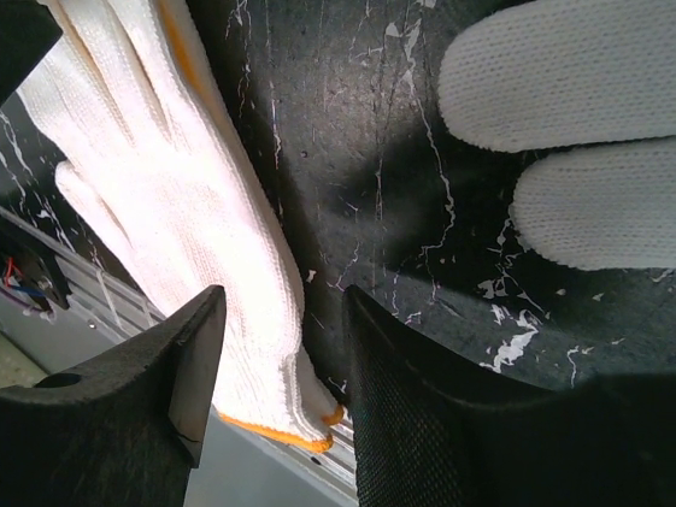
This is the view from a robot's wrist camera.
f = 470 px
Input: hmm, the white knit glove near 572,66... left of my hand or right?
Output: Right
